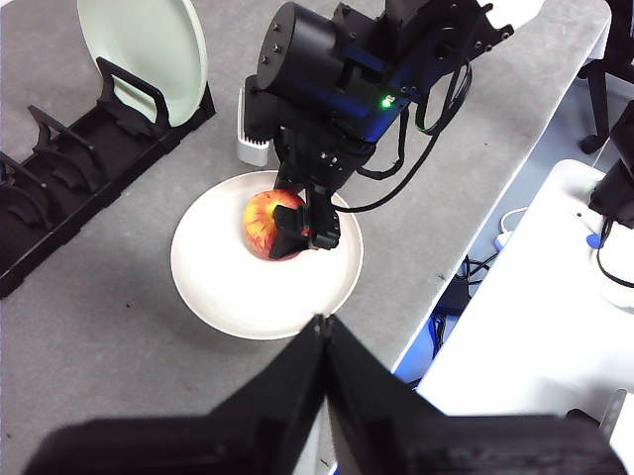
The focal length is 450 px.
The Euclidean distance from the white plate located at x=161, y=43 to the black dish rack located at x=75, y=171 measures 179 millimetres.
